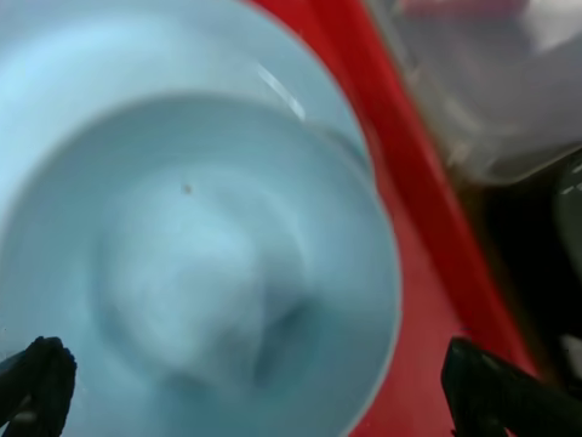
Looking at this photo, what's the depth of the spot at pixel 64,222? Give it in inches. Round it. 6
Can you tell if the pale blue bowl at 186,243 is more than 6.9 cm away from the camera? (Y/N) Y.
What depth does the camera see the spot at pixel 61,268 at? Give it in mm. 142
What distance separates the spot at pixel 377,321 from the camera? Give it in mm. 138
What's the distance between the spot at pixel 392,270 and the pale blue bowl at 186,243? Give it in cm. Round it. 8
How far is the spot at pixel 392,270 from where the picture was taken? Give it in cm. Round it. 14
